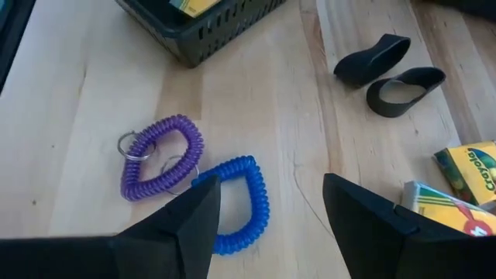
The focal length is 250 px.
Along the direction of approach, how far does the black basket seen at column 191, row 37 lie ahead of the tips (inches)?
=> 2.3 inches
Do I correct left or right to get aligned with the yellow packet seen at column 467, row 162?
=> Right
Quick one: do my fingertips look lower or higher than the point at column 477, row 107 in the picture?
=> Lower
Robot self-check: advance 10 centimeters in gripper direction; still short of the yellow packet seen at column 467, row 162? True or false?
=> False
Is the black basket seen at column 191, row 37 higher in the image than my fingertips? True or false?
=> True
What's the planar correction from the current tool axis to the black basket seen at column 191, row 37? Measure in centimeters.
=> 4.6 centimeters left / 6.0 centimeters up
